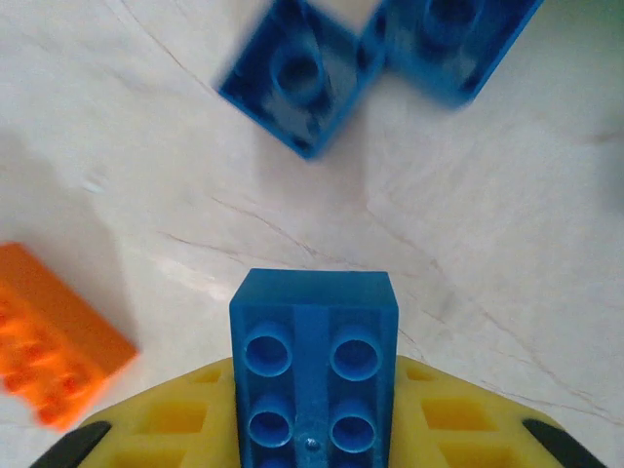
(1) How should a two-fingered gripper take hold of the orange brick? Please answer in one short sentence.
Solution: It should grasp the brick across its two long, flat sides.
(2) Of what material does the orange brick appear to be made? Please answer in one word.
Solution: Plastic
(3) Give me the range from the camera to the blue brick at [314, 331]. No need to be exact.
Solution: 7 cm
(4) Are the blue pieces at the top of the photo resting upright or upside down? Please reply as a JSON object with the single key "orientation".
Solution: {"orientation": "upside down"}
